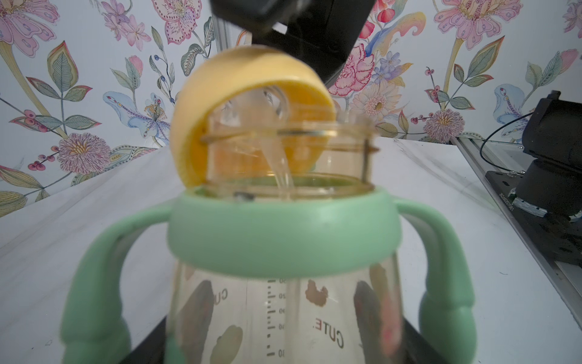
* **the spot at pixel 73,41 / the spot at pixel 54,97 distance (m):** 0.11
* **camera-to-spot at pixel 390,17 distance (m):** 0.51
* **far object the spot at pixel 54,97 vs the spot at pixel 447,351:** spot at pixel 54,97
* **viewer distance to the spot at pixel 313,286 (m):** 0.05
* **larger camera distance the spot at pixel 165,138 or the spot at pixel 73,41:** spot at pixel 165,138
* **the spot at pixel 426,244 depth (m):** 0.07
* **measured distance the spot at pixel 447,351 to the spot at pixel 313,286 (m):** 0.06
